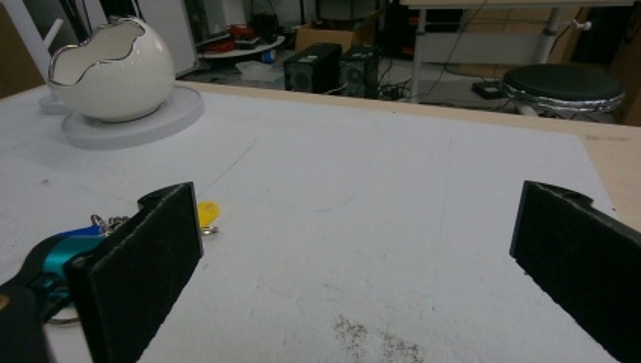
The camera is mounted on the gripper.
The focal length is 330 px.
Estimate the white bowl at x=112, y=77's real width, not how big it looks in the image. 123 millimeters wide.
